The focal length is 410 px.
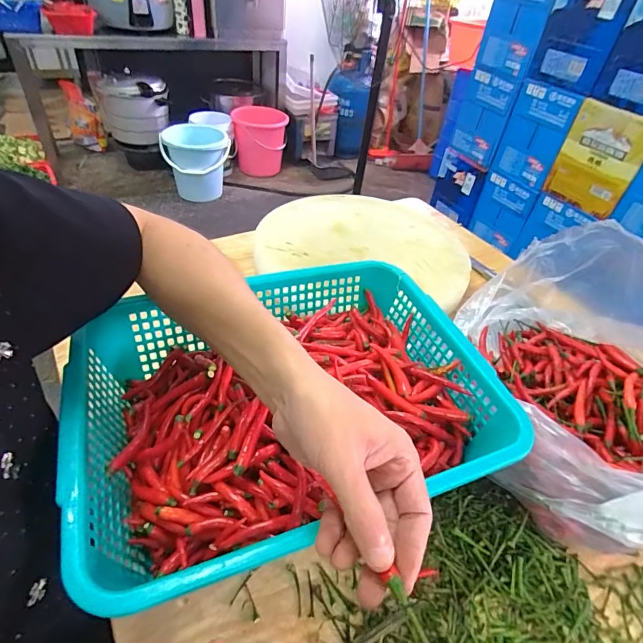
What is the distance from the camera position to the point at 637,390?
455 mm

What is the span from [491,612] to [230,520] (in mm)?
245

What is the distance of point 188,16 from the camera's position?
7.205ft

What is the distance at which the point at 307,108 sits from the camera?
2561 millimetres

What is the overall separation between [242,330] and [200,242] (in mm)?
108

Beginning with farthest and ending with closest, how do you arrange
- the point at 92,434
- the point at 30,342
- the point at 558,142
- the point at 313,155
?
the point at 313,155 > the point at 558,142 > the point at 92,434 > the point at 30,342

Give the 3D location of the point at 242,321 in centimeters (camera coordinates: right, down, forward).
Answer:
(-6.1, 0.0, 31.8)

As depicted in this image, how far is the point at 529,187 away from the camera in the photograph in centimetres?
137.7

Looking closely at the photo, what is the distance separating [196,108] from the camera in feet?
8.247

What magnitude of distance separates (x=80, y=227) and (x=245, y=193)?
7.828 feet

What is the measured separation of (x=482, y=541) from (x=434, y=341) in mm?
207

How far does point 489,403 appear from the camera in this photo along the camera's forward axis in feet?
1.338

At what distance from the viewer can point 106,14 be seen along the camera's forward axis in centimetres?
204.0

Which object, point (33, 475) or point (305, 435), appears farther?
point (33, 475)

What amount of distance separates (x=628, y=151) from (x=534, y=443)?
3.660ft

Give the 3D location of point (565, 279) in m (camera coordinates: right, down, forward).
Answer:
(0.318, -0.054, 0.532)

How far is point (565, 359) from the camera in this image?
1.638ft

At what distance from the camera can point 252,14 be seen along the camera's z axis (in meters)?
2.148

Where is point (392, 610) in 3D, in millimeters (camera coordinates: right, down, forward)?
(62, 251, 356)

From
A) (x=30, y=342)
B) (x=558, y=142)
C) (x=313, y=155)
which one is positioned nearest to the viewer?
(x=30, y=342)

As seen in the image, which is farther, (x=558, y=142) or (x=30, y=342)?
(x=558, y=142)

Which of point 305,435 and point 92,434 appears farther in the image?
point 92,434

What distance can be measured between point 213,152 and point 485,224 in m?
1.497
